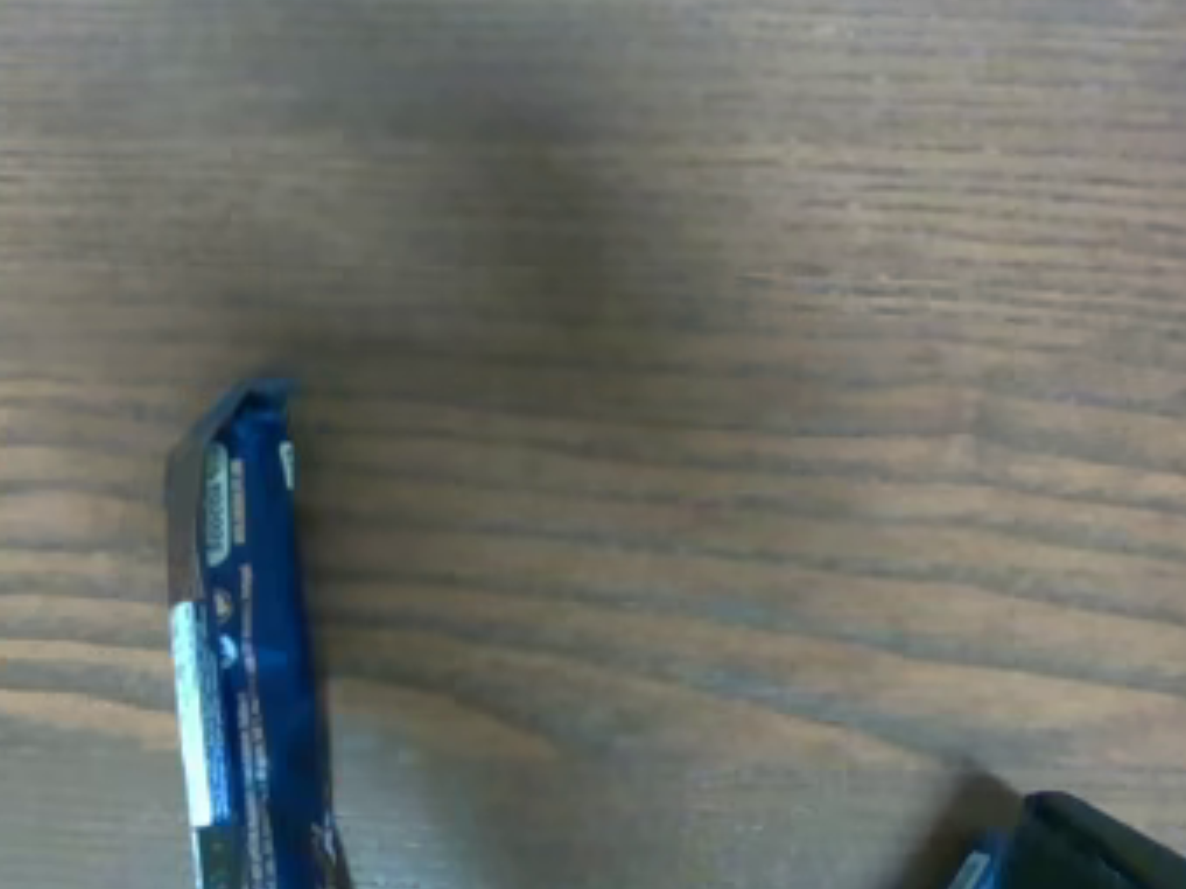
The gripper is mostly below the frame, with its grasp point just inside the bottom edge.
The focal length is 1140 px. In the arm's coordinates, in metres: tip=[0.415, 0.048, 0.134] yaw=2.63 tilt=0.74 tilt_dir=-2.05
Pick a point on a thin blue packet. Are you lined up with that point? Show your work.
Thin blue packet: at (250, 698)
Where the gripper would land if lowered straight down: (470, 811)
Gap right in the image: about -0.040 m
Gap up in the image: about 0.021 m
Image right, in the arm's axes = (cos(yaw), sin(yaw)) = (cos(2.63), sin(2.63)) = (-0.872, 0.490)
Image up, in the arm's axes = (-sin(yaw), cos(yaw)) = (-0.490, -0.872)
Move = gap right * image right + gap up * image up = -0.040 * (-0.872, 0.490) + 0.021 * (-0.490, -0.872) = (0.025, -0.038) m
Goal = tip + move = (0.415, 0.048) + (0.025, -0.038) = (0.440, 0.010) m
Distance to move = sqrt(0.025^2 + (-0.038)^2) = 0.045 m
Lined up (within 0.02 m)? 0.045 >= 0.02, so no
